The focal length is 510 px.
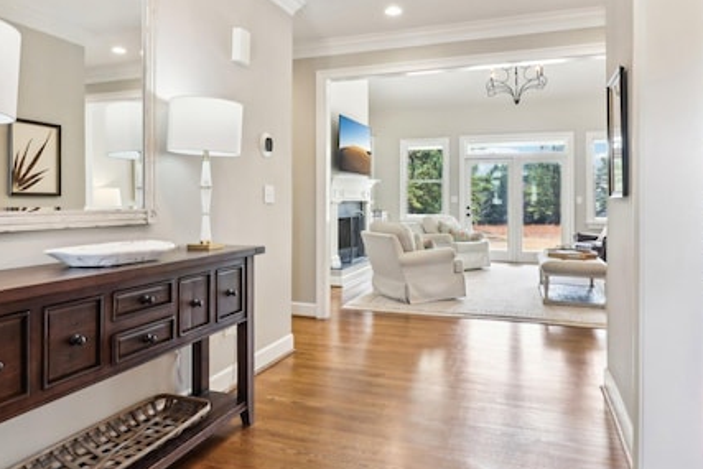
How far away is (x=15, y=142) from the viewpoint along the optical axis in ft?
5.83

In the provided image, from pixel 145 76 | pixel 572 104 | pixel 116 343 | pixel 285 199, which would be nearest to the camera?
pixel 116 343

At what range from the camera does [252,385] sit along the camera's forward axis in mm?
2576

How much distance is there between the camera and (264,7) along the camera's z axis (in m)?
3.44

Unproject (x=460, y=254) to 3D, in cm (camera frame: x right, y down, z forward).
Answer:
(164, 30, 782)

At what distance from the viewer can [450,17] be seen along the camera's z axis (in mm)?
4244

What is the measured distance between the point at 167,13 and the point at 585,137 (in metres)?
7.75

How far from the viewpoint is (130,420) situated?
88.6 inches

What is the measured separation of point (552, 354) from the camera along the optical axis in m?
3.80

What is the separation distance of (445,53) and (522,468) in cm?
349

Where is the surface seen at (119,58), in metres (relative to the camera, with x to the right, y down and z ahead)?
(-1.03, -0.78, 2.22)

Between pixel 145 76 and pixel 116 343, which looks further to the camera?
pixel 145 76

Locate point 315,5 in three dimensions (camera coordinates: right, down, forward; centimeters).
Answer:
(-28, -177, 391)

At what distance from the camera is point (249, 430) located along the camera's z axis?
8.27 ft

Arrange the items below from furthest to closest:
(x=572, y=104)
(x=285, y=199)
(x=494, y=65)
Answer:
(x=572, y=104) → (x=494, y=65) → (x=285, y=199)

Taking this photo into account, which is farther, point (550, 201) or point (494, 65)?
point (550, 201)

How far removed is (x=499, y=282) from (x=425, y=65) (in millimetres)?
3430

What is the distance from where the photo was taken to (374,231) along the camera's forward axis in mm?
5725

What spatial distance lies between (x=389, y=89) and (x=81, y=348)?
7804mm

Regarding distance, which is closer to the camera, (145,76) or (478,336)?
(145,76)

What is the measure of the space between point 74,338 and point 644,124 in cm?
220

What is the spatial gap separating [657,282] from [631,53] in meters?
0.95

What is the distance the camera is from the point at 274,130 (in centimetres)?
360
